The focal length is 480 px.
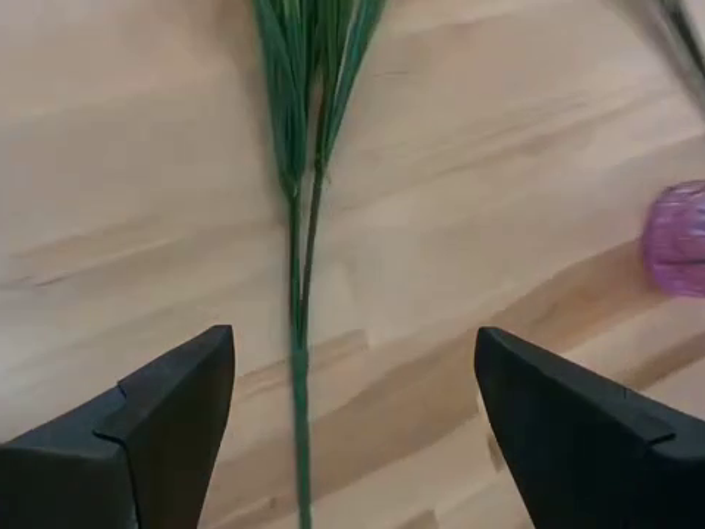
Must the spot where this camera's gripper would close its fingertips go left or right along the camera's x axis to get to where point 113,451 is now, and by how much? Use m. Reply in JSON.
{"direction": "left", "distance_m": 0.030}

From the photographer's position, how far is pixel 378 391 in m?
0.238

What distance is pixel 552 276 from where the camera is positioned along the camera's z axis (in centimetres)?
27.7

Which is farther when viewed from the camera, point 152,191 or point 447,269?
point 447,269

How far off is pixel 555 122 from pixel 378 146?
11.1 centimetres

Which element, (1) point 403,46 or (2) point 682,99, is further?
(2) point 682,99

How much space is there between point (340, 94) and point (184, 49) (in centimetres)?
7.1

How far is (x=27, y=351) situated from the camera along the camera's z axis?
17.8cm

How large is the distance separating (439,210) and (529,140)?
69mm

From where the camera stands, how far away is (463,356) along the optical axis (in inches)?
10.07

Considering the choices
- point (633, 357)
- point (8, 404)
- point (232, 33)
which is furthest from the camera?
point (633, 357)

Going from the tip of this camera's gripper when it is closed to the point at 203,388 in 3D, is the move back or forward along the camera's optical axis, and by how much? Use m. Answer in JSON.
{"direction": "back", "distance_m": 0.028}

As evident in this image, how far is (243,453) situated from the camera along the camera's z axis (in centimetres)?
21.3

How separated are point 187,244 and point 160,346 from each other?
45 mm

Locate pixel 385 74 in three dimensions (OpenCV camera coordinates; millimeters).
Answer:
(16, -93, 234)

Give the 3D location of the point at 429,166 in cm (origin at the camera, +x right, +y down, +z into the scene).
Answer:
(3.8, -4.9, 24.4)

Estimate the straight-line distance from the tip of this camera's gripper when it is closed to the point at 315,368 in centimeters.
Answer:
12.0

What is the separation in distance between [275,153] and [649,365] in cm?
26.6

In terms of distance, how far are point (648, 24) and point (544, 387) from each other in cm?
30.9

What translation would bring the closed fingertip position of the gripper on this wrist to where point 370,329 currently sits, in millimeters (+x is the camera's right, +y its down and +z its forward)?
(7, 12, 125)

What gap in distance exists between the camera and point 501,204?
261 millimetres

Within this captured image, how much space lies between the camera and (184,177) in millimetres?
200

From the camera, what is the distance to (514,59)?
0.262m

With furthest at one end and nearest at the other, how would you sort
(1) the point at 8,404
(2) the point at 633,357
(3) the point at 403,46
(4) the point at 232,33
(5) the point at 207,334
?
(2) the point at 633,357 > (3) the point at 403,46 > (4) the point at 232,33 > (1) the point at 8,404 > (5) the point at 207,334

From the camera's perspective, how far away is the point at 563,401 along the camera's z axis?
77 millimetres

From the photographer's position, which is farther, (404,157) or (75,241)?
(404,157)

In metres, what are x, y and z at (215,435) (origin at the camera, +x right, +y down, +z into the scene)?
(-0.027, 0.033, 0.090)
